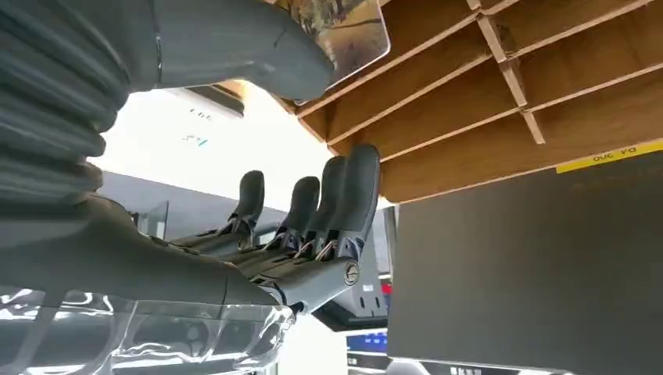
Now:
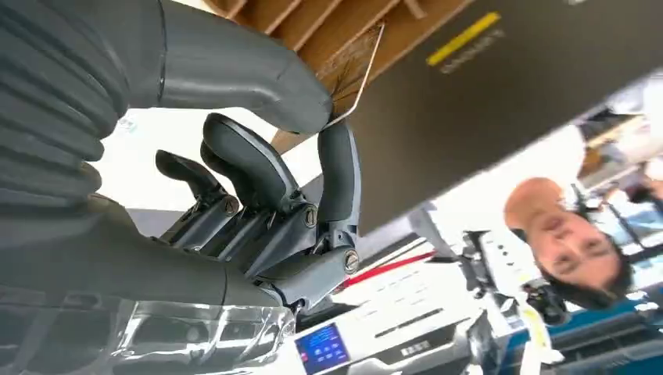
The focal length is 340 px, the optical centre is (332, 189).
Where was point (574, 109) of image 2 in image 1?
out of view
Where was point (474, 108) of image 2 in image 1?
[595, 270]
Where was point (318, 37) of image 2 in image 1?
[388, 124]
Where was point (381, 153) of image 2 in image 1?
[444, 259]
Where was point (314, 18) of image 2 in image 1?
[377, 114]
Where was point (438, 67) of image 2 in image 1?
[565, 177]
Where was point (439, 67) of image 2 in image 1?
[566, 177]
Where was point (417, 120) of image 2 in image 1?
[505, 240]
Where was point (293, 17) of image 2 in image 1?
[356, 99]
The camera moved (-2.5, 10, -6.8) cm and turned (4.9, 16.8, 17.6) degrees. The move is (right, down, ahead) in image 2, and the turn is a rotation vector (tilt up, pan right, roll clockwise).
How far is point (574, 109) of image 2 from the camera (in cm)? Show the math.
Match in image 1: out of view, so can't triangulate
Depth ≈ 26.0 cm
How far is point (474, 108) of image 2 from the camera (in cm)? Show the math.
Match in image 1: (595, 270)
Lens distortion: small
Without the rotation = (595, 270) rotated by (-4.9, -16.8, -17.6) degrees = (479, 227)
Shift in y = 227 − 108 = 119 px
Pixels from centre = 227 − 189 = 38 px
Depth = (focal length × move down − pixels from centre × move ahead) ÷ shift = (340 × 10 − 38 × (-6.8)) ÷ 119 = (3400 − (-258.4)) ÷ 119 = 3658.4 ÷ 119 = 30.7 cm
